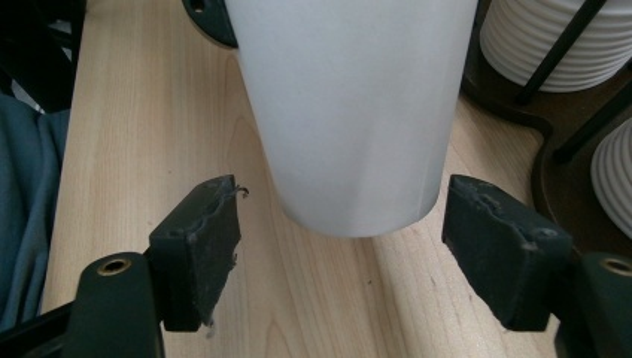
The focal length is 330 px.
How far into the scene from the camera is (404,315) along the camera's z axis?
0.150 meters

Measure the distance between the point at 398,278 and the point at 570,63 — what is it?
0.136 m

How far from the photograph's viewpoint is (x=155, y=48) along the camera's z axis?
25.6 cm

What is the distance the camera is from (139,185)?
0.662 feet

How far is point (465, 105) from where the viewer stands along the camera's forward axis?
196 millimetres

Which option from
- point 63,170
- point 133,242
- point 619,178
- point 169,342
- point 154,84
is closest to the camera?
point 619,178

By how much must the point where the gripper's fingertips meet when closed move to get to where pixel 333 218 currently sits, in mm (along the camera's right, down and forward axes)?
(-3, 7, -5)

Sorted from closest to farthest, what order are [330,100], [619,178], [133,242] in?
[330,100] < [619,178] < [133,242]

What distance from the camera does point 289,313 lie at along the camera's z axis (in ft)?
0.517

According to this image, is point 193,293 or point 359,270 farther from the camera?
point 359,270

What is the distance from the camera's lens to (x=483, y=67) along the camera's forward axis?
0.191 m

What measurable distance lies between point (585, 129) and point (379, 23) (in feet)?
0.444

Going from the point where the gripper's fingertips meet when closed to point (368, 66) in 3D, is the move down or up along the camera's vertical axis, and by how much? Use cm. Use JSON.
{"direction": "up", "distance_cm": 3.1}

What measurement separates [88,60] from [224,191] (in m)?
0.255

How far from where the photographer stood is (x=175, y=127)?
218 mm

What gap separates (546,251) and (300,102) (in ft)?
0.216

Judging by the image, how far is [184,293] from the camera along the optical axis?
7.0cm

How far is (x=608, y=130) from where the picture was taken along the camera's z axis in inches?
6.46

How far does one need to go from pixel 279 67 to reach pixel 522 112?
0.500ft

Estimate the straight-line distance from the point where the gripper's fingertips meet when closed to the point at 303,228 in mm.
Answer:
68

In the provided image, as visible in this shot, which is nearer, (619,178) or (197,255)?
(197,255)

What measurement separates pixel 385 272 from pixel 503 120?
113mm

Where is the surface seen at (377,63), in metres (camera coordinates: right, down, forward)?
(0.013, -0.025, 0.069)

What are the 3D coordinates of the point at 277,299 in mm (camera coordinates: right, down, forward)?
(-19, 60, 161)

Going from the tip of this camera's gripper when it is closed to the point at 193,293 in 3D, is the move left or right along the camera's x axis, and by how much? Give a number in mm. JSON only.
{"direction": "left", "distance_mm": 35}

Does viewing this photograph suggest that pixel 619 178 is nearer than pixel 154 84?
Yes

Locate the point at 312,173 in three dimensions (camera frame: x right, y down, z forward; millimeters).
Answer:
(-1, -1, 100)
